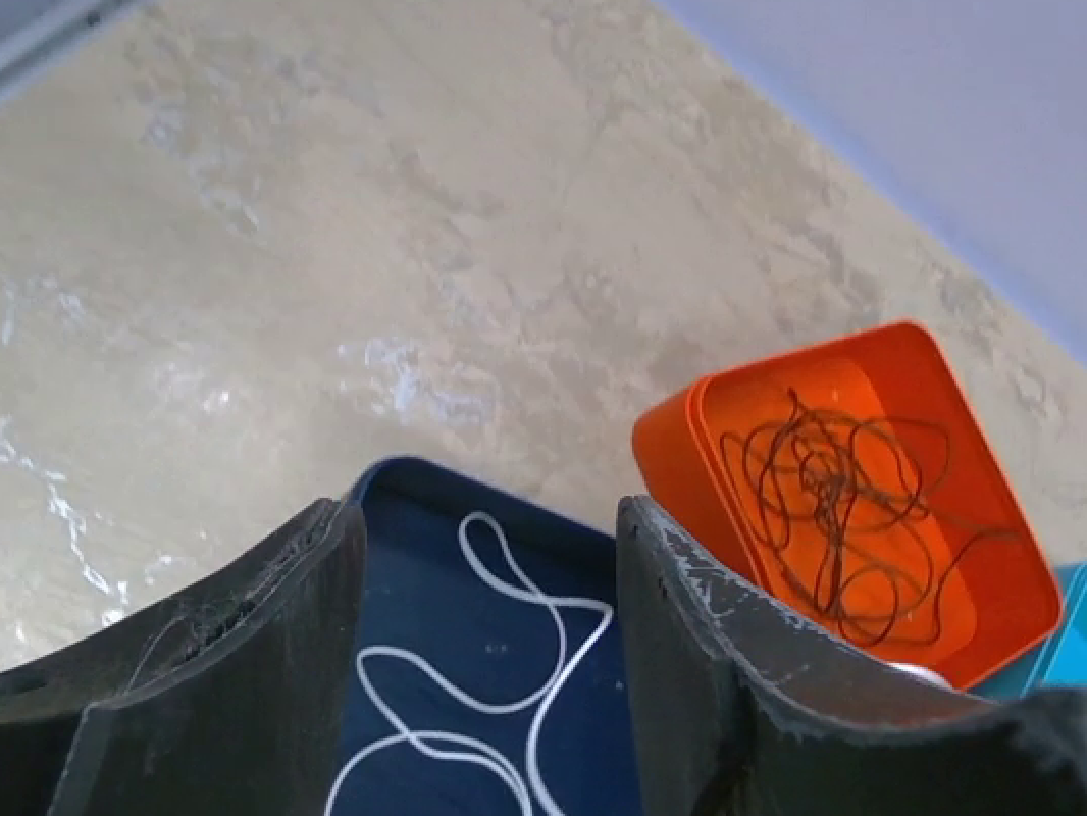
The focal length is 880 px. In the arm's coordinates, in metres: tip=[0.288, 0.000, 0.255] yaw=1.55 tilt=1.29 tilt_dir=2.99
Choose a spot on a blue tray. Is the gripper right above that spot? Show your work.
Blue tray: pixel (415, 800)
Where the gripper would land: (266, 667)
Gap right in the picture ≈ 0.065 m
Gap up in the picture ≈ -0.049 m
Picture right, in the arm's axes = (cos(yaw), sin(yaw)) = (cos(1.55), sin(1.55)) = (0.021, 1.000)
Picture up, in the arm's axes = (-sin(yaw), cos(yaw)) = (-1.000, 0.021)
Move = gap right * picture right + gap up * picture up = 0.065 * (0.021, 1.000) + (-0.049) * (-1.000, 0.021) = (0.050, 0.064) m
Goal = tip + move = (0.288, 0.000) + (0.050, 0.064) = (0.338, 0.064) m
Length of the move = sqrt(0.050^2 + 0.064^2) = 0.081 m
Lined up (within 0.02 m)? 0.081 >= 0.02, so no
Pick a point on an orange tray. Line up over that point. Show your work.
Orange tray: pixel (877, 376)
Where the gripper would land: (266, 667)
Gap right in the picture ≈ 0.341 m
Gap up in the picture ≈ 0.183 m
Picture right, in the arm's axes = (cos(yaw), sin(yaw)) = (cos(1.55), sin(1.55)) = (0.021, 1.000)
Picture up, in the arm's axes = (-sin(yaw), cos(yaw)) = (-1.000, 0.021)
Move = gap right * picture right + gap up * picture up = 0.341 * (0.021, 1.000) + 0.183 * (-1.000, 0.021) = (-0.176, 0.345) m
Goal = tip + move = (0.288, 0.000) + (-0.176, 0.345) = (0.112, 0.345) m
Length of the move = sqrt((-0.176)^2 + 0.345^2) = 0.387 m
Lined up before the move (within 0.02 m)? 0.387 >= 0.02, so no
